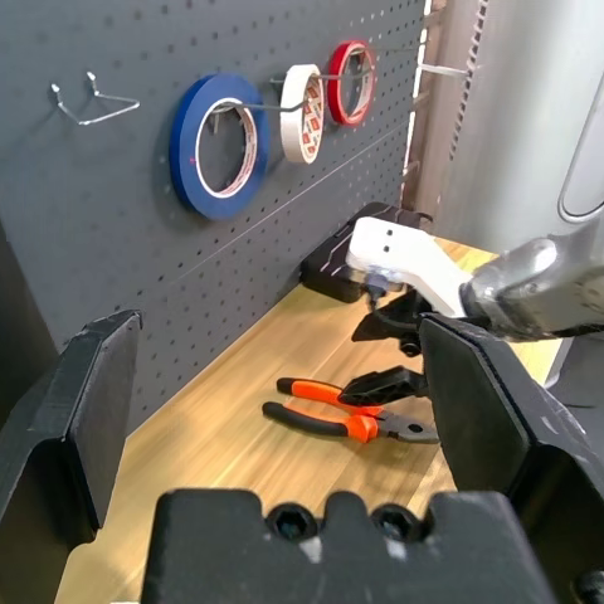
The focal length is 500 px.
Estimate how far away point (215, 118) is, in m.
0.407
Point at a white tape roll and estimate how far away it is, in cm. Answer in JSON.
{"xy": [302, 126], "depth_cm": 45.1}
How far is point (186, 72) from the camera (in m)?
0.371
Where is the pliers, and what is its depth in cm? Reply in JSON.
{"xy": [364, 399], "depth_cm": 42.7}
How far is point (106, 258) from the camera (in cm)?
36.9
